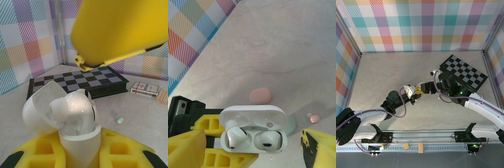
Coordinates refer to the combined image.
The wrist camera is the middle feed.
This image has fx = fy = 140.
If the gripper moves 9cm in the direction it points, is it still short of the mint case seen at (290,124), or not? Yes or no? Yes.
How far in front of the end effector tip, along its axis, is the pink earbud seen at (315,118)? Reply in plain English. Close to 16.5cm.
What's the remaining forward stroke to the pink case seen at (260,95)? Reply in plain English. About 24.9cm, forward only.
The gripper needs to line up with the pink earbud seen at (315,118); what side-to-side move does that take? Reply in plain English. About 13.6cm right, I think.
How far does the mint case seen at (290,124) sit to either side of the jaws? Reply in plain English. It's 8.4cm right.
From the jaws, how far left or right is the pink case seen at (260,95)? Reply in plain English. Close to 2.2cm right.
